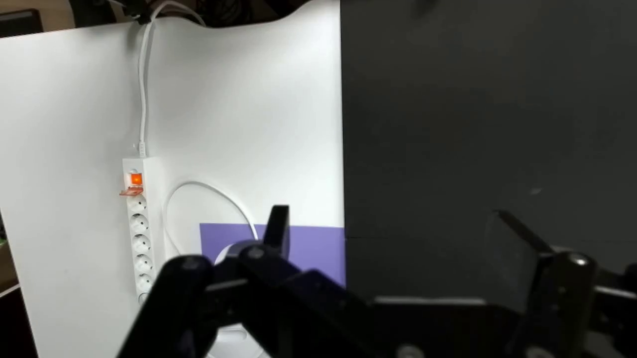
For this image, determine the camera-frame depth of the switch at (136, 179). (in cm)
That's 69.5 cm.
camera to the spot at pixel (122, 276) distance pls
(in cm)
Around 78.6 cm.
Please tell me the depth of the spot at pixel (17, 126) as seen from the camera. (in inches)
The depth is 29.3 in.
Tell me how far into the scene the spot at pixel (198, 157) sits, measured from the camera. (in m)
I'd say 0.705 m.
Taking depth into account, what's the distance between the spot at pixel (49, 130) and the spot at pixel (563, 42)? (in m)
It comes to 0.953 m.
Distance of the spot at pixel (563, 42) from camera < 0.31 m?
no
